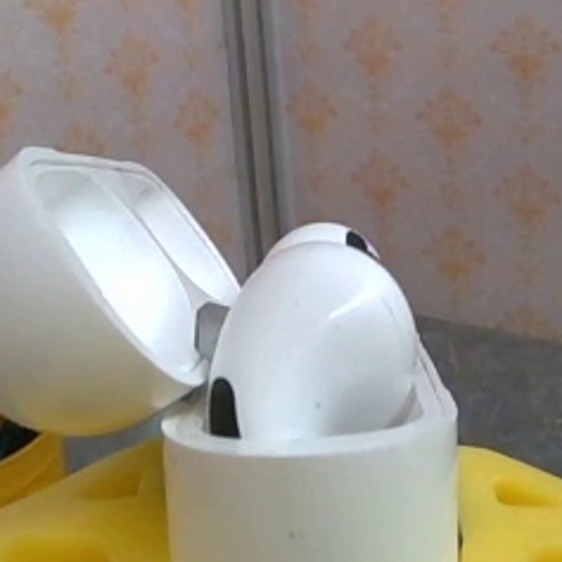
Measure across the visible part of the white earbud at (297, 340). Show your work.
True span ≈ 1.5 cm
Opposite edges: (219, 340), (416, 340)
Span in pixels = 416 - 219 = 197 px
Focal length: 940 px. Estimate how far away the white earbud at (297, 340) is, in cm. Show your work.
Distance = focal length × true span / span in pixels = 940 × 1.5 / 197 = 7.2 cm
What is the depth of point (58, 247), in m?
0.072
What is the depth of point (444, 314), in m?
0.847
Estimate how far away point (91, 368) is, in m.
0.072
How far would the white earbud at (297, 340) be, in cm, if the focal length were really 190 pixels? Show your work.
Distance = focal length × true span / span in pixels = 190 × 1.5 / 197 = 1.4 cm
